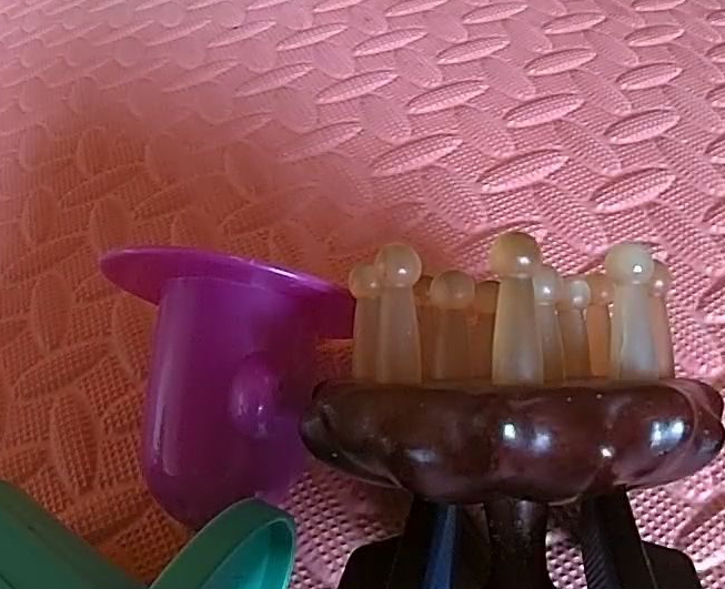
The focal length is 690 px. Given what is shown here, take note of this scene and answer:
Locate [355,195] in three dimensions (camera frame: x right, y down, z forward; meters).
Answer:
(-0.002, -0.027, 0.187)

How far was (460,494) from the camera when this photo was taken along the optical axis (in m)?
0.085

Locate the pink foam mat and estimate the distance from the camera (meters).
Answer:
(534,122), 0.201 meters

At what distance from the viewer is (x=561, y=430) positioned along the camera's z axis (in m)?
0.080

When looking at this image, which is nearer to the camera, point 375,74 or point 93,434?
point 93,434

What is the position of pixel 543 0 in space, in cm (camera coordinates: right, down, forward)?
(6.8, -12.0, 25.2)

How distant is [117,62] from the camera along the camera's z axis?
25.9 centimetres

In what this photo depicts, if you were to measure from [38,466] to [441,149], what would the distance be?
0.455 feet

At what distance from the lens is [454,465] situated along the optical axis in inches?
3.28

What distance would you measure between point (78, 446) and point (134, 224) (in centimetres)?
7.0

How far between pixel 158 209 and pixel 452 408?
13.7cm

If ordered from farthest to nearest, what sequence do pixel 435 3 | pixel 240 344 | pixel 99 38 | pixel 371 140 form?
pixel 99 38 → pixel 435 3 → pixel 371 140 → pixel 240 344

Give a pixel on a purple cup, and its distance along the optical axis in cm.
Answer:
[224, 377], 11.3 cm

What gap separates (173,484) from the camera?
0.364ft

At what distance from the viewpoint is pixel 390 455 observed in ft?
0.291

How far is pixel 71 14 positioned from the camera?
30.5 cm

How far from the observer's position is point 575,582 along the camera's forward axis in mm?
113

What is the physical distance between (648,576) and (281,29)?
0.238 meters
